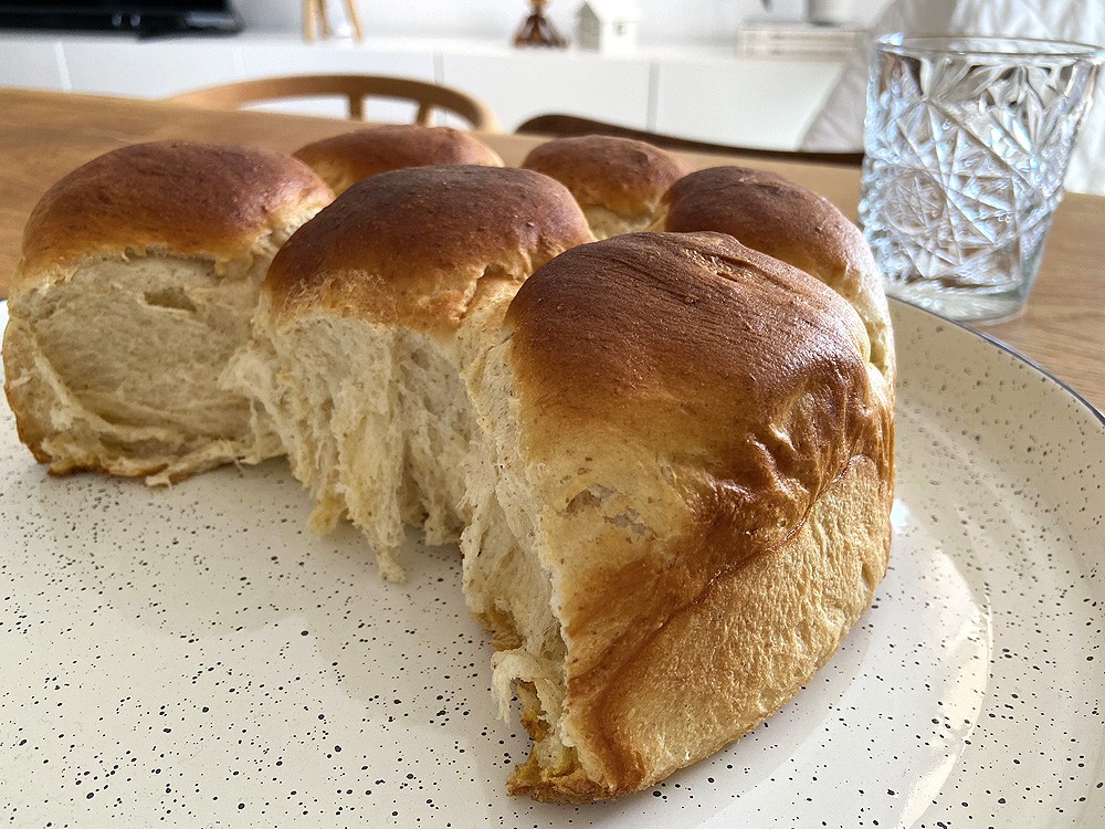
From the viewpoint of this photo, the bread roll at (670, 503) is 0.201 meters away.
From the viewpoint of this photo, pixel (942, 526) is 0.258 meters away.
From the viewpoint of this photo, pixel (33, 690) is 0.227 meters away.
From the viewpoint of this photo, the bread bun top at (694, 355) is 0.209 meters away.
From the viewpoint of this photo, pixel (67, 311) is 0.265 meters away.
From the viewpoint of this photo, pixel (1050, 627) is 0.233 meters away.
